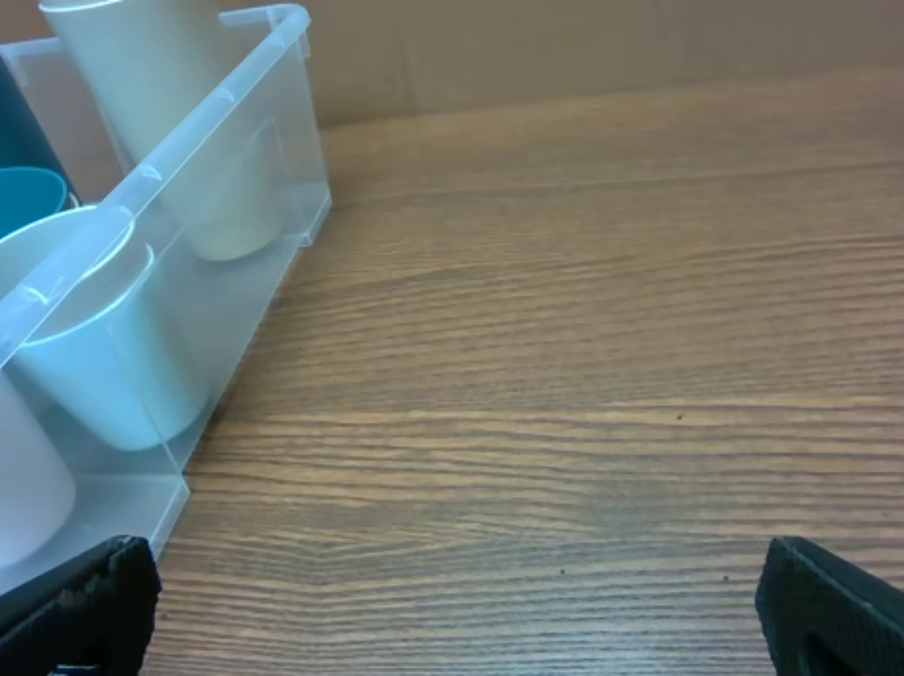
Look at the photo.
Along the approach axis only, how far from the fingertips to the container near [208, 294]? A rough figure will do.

Looks like 0.23 m.

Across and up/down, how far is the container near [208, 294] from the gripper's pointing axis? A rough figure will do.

Move the gripper 0.12 m to the left and 0.04 m down.

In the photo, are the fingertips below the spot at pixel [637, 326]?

Yes.

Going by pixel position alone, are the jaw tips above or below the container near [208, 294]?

The jaw tips appear below the container near [208, 294] in the picture.

